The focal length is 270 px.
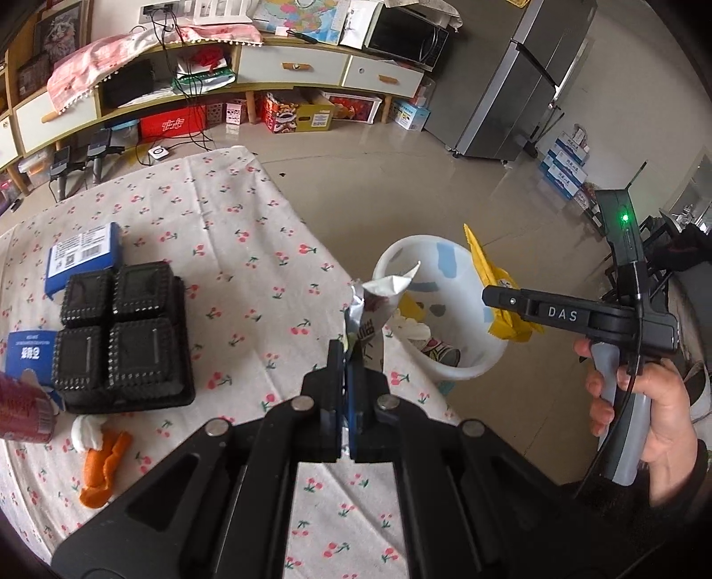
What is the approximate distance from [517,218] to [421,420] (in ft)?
4.842

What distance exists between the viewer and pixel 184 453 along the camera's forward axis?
5.1 centimetres

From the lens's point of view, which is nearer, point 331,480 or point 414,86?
point 331,480

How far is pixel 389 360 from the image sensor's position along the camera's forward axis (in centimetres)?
22.6

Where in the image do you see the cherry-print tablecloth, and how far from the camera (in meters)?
[249,249], 0.247 meters

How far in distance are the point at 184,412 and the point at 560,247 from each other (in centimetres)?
174.5

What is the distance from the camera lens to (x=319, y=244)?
0.281m

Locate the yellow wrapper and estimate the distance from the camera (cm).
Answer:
(489, 271), 22.0 cm

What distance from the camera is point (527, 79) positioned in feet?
3.131

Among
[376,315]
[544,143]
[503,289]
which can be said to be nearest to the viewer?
[376,315]

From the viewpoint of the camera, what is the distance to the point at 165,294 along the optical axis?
0.534 ft

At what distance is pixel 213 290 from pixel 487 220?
45.33 inches

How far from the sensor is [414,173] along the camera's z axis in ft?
3.594

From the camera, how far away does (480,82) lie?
40.37 inches

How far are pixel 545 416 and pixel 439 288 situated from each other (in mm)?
631

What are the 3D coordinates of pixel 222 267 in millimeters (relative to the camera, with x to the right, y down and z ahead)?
(-108, -11, 227)

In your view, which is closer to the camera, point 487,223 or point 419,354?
point 419,354

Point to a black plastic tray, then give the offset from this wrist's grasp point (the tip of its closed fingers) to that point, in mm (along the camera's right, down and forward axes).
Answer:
[124,334], offset (-141, 0, 1)

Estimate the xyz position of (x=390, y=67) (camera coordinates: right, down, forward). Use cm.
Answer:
(22.1, -101.7, 100.8)

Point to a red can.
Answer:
(22, 411)

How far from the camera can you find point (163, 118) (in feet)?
2.472

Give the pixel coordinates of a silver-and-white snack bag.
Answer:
[376, 307]

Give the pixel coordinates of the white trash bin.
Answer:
(479, 356)
